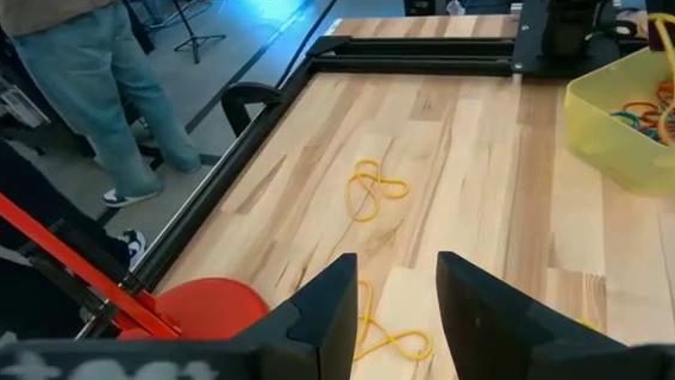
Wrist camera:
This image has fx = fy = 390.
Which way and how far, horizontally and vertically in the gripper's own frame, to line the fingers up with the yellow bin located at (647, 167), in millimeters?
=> right by 236, down by 29
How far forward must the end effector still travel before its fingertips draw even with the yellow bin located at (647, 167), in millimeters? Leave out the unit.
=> 230
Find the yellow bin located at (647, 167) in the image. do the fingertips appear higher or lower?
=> lower
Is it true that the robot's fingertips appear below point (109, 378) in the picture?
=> no
